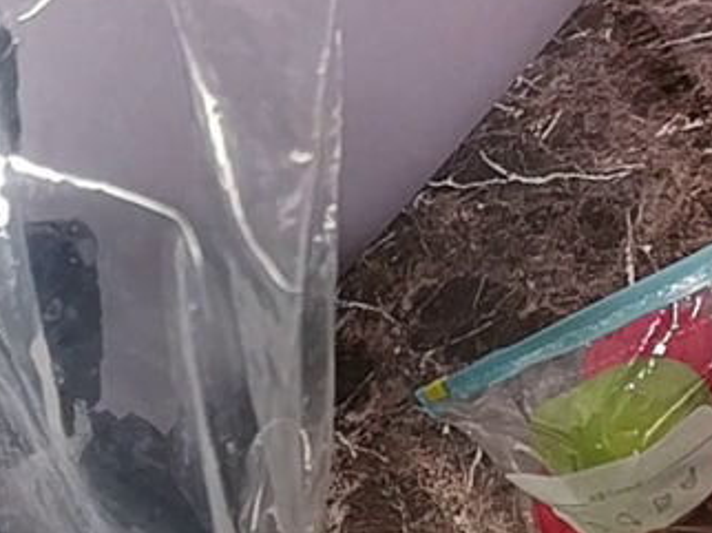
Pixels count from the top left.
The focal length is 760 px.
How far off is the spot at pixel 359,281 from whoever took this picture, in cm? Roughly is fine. Looks like 77 centimeters.
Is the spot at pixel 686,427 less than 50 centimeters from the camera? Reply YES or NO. YES
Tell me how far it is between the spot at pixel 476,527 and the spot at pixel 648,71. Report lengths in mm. I'd say 434 millimeters.
